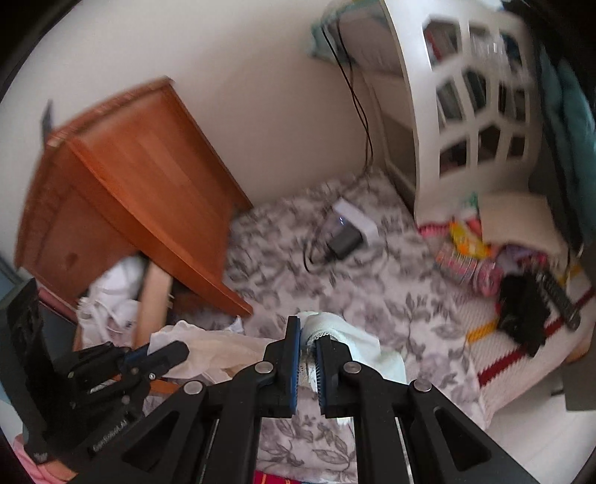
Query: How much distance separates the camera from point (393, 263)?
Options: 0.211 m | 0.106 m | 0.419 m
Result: 0.419 m
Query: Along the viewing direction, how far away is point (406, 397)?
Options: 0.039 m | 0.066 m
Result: 0.066 m
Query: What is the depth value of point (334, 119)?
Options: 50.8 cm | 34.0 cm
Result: 50.8 cm
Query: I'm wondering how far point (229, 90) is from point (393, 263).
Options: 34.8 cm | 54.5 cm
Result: 54.5 cm
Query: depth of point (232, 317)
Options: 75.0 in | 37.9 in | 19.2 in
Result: 19.2 in
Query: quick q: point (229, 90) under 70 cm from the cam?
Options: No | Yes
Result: Yes
